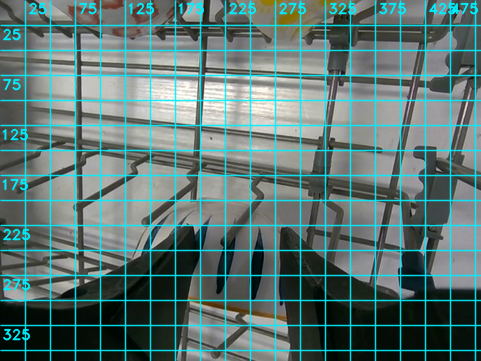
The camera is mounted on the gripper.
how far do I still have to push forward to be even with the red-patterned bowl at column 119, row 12 10.0 centimeters
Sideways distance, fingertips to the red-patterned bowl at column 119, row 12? 6.2 centimeters to the left
